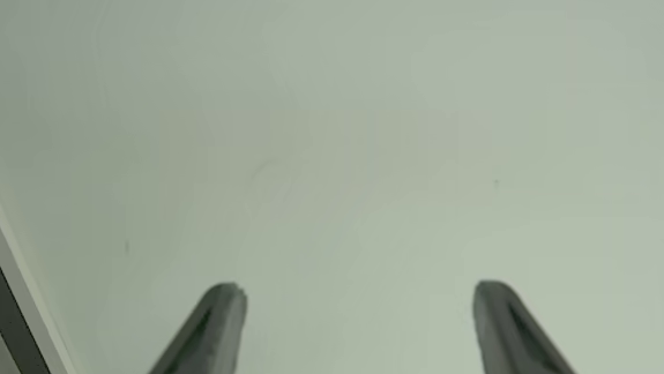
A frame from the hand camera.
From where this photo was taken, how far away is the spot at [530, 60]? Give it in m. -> I'd estimate 0.549 m.
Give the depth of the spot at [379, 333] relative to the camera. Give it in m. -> Maybe 0.664 m.
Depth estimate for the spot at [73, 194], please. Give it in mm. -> Somewhere near 631 mm.
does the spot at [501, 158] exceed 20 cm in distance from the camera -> yes
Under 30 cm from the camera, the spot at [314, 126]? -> no
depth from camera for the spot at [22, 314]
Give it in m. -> About 0.677 m from the camera.
